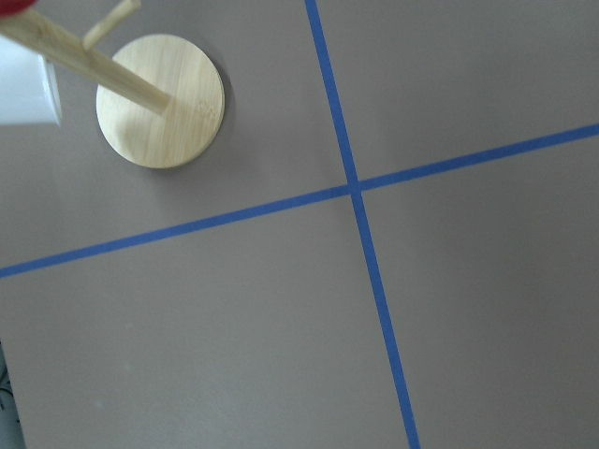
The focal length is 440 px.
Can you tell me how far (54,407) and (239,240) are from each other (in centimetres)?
26.2

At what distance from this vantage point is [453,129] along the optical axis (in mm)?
390

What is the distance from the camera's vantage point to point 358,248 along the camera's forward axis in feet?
1.325

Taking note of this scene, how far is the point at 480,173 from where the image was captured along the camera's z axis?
0.388 meters

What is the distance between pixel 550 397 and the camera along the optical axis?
0.388m

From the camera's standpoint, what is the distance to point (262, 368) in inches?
16.50

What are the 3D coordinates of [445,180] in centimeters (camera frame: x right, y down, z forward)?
(13.1, -4.2, 39.2)

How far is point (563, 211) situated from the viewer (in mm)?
381

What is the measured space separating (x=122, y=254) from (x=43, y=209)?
0.315 ft

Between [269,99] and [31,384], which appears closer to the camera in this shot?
[269,99]

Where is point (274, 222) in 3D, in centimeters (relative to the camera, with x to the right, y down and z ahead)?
(-2.4, -0.5, 41.3)

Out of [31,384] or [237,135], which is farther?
[31,384]

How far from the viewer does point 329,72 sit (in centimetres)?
40.2

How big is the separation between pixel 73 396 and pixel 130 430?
0.069 meters

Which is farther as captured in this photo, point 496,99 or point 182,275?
point 182,275

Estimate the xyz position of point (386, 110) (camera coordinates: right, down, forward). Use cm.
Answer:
(7.8, -10.6, 39.7)

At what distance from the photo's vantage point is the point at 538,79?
0.380 metres

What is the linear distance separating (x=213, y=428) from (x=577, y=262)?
37.1cm

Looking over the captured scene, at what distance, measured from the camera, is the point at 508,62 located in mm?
382

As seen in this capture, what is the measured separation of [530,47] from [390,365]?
0.310 metres

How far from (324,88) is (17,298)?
377 mm
